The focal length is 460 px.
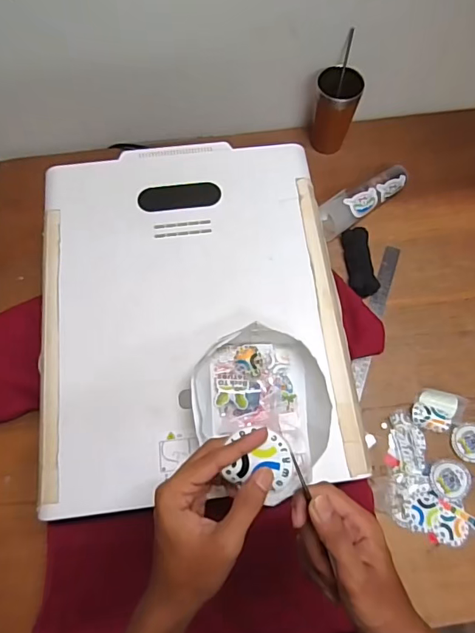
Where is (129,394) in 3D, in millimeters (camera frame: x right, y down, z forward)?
(-138, 100, 588)

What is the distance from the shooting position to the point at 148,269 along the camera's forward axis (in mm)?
648

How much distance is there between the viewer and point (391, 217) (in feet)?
2.855

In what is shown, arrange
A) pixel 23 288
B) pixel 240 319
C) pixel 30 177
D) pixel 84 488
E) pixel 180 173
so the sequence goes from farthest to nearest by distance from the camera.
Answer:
pixel 30 177 > pixel 23 288 > pixel 180 173 > pixel 240 319 > pixel 84 488

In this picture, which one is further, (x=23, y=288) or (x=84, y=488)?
(x=23, y=288)

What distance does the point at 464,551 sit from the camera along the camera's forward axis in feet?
2.233

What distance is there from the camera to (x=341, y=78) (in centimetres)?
83.4

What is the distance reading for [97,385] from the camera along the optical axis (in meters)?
0.592

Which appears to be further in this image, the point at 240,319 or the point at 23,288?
the point at 23,288

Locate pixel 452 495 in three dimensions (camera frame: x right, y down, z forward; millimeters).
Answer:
(324, 270, 697)

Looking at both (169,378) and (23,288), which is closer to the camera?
(169,378)

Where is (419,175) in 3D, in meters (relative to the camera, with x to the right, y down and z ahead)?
(0.357, -0.276, 0.904)

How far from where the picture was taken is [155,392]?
1.923 feet

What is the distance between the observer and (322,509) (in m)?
0.362

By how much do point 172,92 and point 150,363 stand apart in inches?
27.10

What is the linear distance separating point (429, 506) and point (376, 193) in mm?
536

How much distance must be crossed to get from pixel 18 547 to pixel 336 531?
1.854ft

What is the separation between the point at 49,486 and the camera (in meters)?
0.549

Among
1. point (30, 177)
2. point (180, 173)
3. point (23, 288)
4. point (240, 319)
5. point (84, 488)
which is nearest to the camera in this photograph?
point (84, 488)

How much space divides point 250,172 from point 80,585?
628 millimetres

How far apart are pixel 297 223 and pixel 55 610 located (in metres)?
0.618

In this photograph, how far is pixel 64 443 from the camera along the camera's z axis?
1.857 feet

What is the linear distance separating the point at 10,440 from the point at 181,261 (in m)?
0.402
